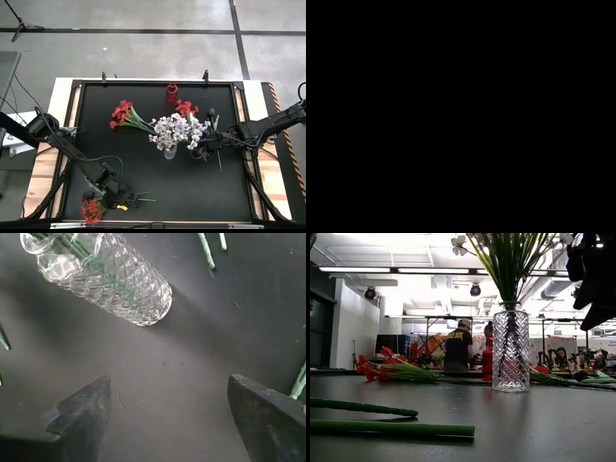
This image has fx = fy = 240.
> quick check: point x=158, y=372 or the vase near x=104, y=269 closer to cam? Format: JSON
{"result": "vase near x=104, y=269"}
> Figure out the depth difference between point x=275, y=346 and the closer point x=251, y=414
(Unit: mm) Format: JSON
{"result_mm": 105}
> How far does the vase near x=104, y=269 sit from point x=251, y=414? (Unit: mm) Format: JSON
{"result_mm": 112}
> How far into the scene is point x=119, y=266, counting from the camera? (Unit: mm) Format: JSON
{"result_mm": 153}
